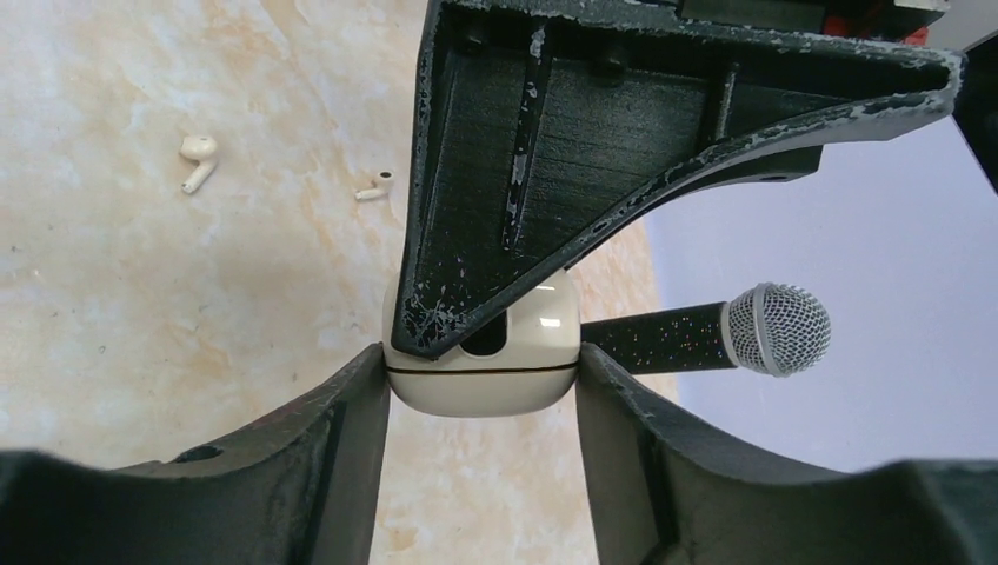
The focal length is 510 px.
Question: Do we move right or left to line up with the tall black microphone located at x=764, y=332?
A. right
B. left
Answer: A

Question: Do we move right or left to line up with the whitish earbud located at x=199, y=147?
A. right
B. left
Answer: B

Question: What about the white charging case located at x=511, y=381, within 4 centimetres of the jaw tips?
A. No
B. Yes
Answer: B

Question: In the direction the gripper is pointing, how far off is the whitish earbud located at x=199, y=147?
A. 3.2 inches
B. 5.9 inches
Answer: B

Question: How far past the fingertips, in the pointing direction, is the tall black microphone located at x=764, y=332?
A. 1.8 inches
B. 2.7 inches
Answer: B

